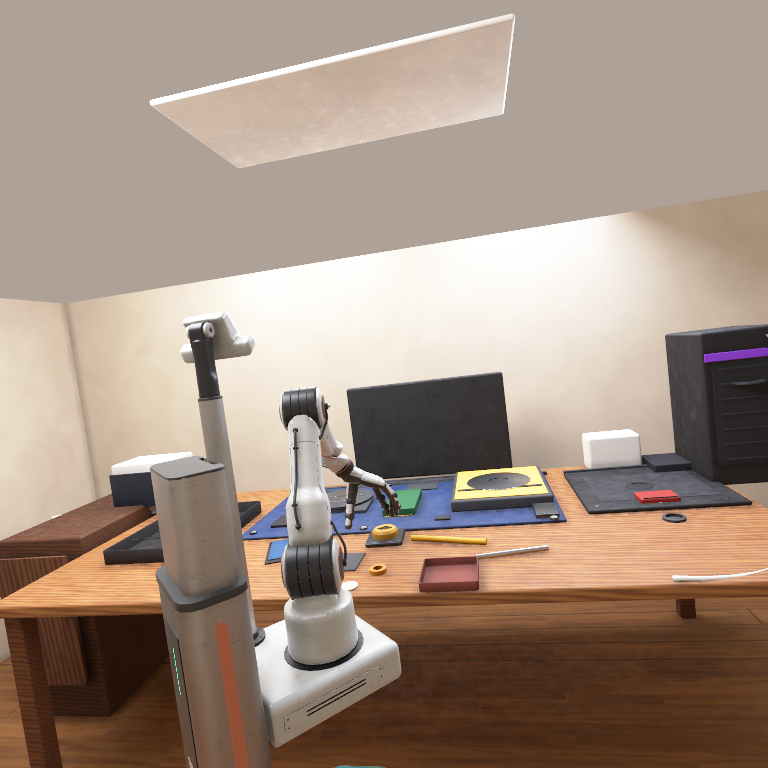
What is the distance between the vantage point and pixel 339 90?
176.1 centimetres

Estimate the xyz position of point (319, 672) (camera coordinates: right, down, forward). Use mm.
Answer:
(-128, 570, 1006)

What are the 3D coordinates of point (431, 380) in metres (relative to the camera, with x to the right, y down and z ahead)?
(0.234, -0.017, 2.504)

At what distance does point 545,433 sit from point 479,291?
889mm

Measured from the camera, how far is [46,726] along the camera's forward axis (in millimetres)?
1698

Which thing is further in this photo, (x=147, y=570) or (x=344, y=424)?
(x=344, y=424)

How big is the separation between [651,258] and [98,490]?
370.8cm

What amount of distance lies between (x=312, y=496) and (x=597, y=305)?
7.399 ft

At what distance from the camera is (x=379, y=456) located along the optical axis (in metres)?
2.581

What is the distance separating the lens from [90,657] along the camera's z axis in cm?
211.8

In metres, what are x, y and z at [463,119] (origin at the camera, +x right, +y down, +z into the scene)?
(0.330, -1.099, 2.115)

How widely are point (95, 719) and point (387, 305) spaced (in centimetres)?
239.2

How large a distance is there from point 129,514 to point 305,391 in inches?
65.33

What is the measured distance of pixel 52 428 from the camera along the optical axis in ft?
10.390

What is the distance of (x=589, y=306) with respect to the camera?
2790 mm

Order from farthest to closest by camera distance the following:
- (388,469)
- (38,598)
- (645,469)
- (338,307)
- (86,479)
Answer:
(86,479) > (338,307) > (388,469) > (645,469) > (38,598)

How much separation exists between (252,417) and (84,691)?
1.576 metres

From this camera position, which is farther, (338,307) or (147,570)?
(338,307)

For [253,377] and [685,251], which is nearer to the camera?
[685,251]

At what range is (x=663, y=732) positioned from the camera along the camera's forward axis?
170.1cm

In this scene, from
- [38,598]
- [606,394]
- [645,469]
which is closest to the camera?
[38,598]

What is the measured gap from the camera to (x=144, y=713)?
6.987ft

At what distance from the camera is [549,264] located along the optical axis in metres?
2.809
